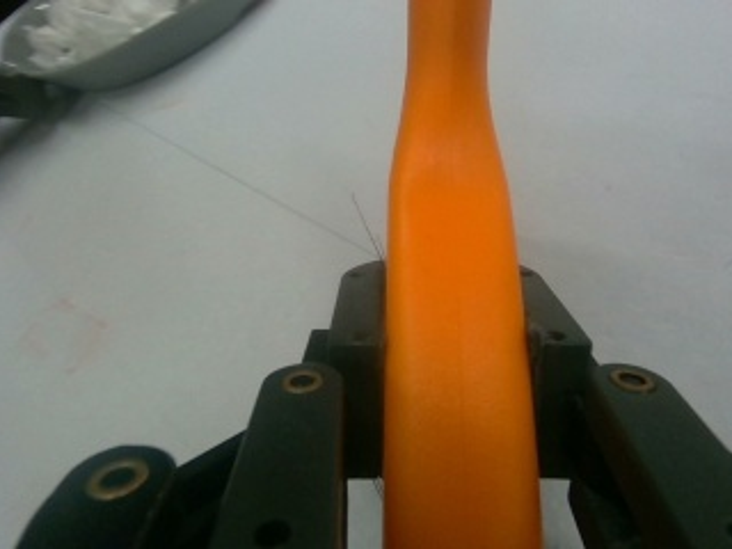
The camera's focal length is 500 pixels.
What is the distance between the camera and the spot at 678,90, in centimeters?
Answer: 17.4
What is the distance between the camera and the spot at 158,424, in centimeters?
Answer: 18.7
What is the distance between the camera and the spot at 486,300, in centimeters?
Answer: 7.9
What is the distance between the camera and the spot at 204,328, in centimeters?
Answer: 20.1
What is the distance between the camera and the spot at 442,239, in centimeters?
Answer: 8.4
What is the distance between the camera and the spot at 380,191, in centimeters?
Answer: 20.2
